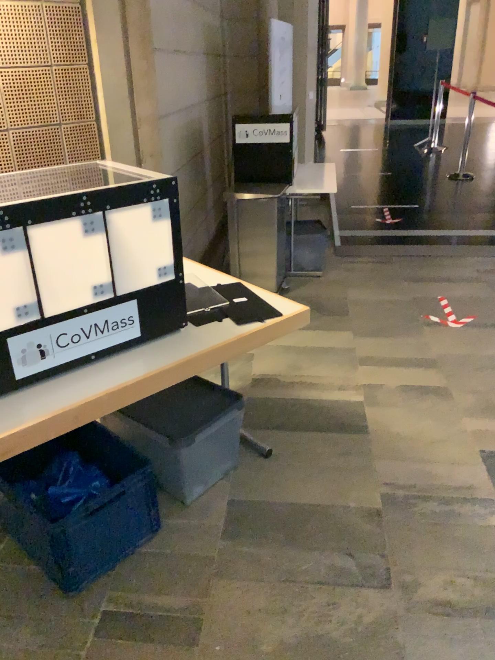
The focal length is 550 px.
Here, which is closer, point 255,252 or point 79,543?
point 79,543

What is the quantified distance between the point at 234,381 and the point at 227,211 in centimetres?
140

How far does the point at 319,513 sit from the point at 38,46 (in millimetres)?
2301

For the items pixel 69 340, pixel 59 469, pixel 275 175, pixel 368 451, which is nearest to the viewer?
pixel 69 340

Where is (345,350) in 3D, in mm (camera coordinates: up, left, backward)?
(-165, -587, -3254)

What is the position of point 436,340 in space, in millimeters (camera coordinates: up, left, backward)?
(-107, -1151, -3340)

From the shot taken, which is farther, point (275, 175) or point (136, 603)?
point (275, 175)

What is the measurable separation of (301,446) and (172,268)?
44.0 inches

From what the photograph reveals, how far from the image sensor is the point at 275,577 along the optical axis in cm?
184

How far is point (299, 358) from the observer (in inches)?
126

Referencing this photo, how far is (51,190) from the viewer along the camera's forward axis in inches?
60.3

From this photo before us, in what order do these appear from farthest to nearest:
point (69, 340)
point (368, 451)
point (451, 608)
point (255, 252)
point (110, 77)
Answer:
point (255, 252) → point (110, 77) → point (368, 451) → point (451, 608) → point (69, 340)

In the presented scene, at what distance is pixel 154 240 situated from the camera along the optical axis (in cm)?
170

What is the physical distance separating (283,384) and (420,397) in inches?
27.7

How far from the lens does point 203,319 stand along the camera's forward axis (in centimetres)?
194

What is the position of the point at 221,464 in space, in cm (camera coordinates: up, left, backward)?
(-59, 10, -229)

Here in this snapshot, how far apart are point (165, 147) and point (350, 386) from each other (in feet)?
7.75

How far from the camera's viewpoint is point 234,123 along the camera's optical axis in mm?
4117

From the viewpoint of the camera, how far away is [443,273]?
4418 millimetres

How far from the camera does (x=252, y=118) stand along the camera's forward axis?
13.7ft

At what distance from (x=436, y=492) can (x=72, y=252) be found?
1.63 m

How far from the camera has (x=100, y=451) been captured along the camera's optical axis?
7.17 ft

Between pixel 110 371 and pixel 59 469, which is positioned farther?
pixel 59 469
